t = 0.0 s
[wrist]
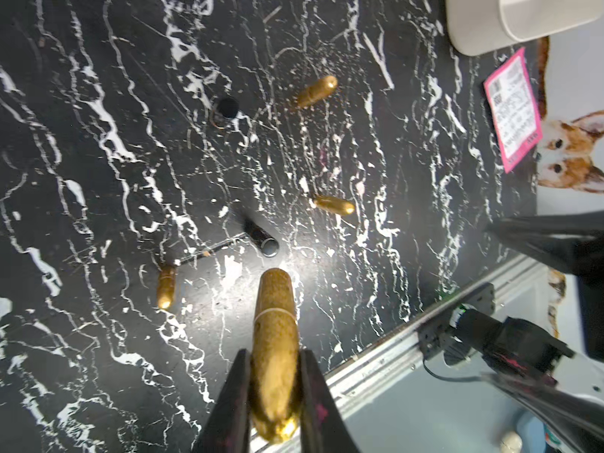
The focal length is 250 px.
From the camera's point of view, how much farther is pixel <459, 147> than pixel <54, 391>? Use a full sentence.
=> Along the optical axis, pixel <459, 147> is offset behind pixel <54, 391> by 19 cm.
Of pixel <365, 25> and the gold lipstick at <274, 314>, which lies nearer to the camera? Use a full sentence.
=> Between pixel <365, 25> and the gold lipstick at <274, 314>, the one that comes first in depth is the gold lipstick at <274, 314>.
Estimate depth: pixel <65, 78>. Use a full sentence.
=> Relative to the camera, pixel <65, 78> sits at a depth of 22 cm.
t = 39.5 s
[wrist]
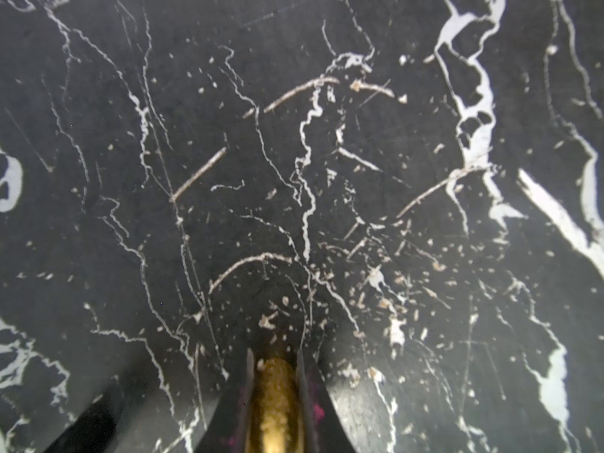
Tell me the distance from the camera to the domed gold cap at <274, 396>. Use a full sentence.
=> The distance between the lens and the domed gold cap at <274, 396> is 8 cm.
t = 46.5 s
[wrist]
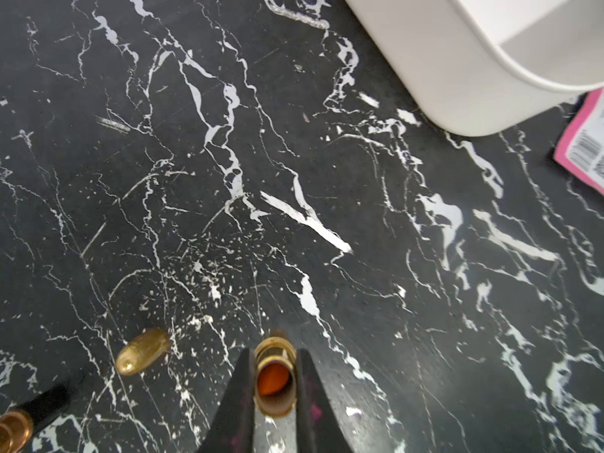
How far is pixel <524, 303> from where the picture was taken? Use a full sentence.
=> The estimated depth of pixel <524, 303> from the camera is 21 cm.
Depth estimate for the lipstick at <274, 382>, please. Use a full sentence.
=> The estimated depth of the lipstick at <274, 382> from the camera is 9 cm.
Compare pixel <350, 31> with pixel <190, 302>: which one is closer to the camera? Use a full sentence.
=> When pixel <350, 31> and pixel <190, 302> are compared by distance to the camera, the closer is pixel <190, 302>.
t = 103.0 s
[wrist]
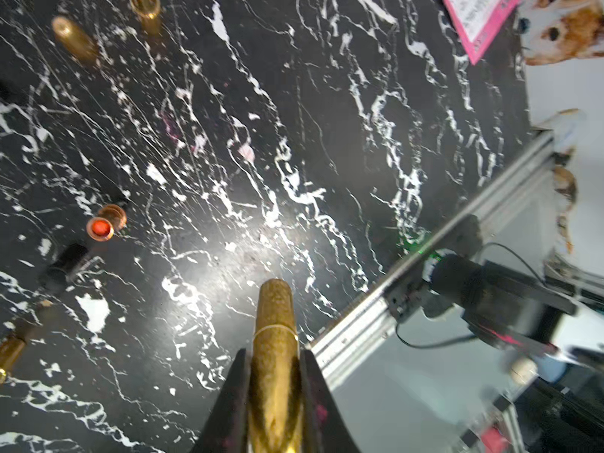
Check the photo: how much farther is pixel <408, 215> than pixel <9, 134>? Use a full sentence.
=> Seen from the camera, pixel <408, 215> lies further off than pixel <9, 134> by about 20 cm.
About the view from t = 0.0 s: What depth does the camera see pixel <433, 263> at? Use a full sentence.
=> Pixel <433, 263> sits 48 cm from the camera.
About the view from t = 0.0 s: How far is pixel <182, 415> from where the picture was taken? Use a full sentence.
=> From the lens, pixel <182, 415> is about 33 cm away.
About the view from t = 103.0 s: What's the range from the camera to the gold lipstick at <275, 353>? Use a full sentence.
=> From where the picture was taken, the gold lipstick at <275, 353> is about 10 cm away.
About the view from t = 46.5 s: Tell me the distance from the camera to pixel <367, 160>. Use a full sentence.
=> The photo places pixel <367, 160> at a depth of 21 cm.
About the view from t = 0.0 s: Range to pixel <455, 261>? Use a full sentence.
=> Pixel <455, 261> appears at a camera distance of 50 cm.
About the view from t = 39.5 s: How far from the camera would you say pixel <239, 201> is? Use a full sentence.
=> Pixel <239, 201> appears at a camera distance of 10 cm.
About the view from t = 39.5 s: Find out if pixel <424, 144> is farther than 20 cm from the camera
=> no
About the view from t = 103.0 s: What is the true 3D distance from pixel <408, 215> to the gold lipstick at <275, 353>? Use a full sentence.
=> The Euclidean distance from pixel <408, 215> to the gold lipstick at <275, 353> measures 33 cm.
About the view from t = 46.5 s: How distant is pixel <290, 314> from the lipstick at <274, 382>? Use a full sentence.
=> The straight-line distance between the lipstick at <274, 382> and pixel <290, 314> is 10 cm.
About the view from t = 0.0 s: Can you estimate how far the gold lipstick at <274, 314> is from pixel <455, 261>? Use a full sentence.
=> The direct distance between pixel <455, 261> and the gold lipstick at <274, 314> works out to 50 cm.
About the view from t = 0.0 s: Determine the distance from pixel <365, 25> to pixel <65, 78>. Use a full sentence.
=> The Euclidean distance from pixel <365, 25> to pixel <65, 78> measures 35 cm.
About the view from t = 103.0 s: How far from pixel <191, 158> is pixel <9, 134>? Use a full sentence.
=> The segment joining pixel <9, 134> and pixel <191, 158> has a length of 14 cm.
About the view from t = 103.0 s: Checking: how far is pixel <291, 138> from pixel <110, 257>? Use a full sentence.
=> Taking depth into account, pixel <291, 138> and pixel <110, 257> are 22 cm apart.
